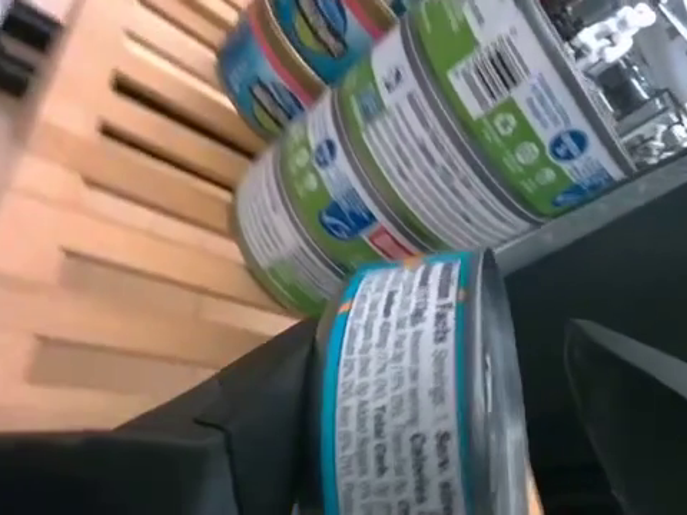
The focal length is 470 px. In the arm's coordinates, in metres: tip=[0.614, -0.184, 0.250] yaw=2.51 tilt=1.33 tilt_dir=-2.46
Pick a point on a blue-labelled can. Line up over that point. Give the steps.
Blue-labelled can: at (418, 386)
Where the gripper would land: (260, 450)
Offset right in the picture ≈ -0.017 m, ignoring height (the point only appears right of the landing spot because of the viewpoint)
Offset up in the picture ≈ -0.024 m, ignoring height (the point only appears above the landing spot because of the viewpoint)
Picture right, in the arm's axes = (cos(yaw), sin(yaw)) = (cos(2.51), sin(2.51)) = (-0.807, 0.590)
Picture up, in the arm's axes = (-sin(yaw), cos(yaw)) = (-0.590, -0.807)
Move = offset right × picture right + offset up × picture up = -0.017 × (-0.807, 0.590) + (-0.024) × (-0.590, -0.807) = (0.028, 0.009) m
New position = tip + move = (0.614, -0.184) + (0.028, 0.009) = (0.642, -0.175) m
Distance to move = √(0.028² + 0.009²) = 0.029 m
Lined up before moving (within 0.02 m)? 0.029 ≥ 0.02, so no
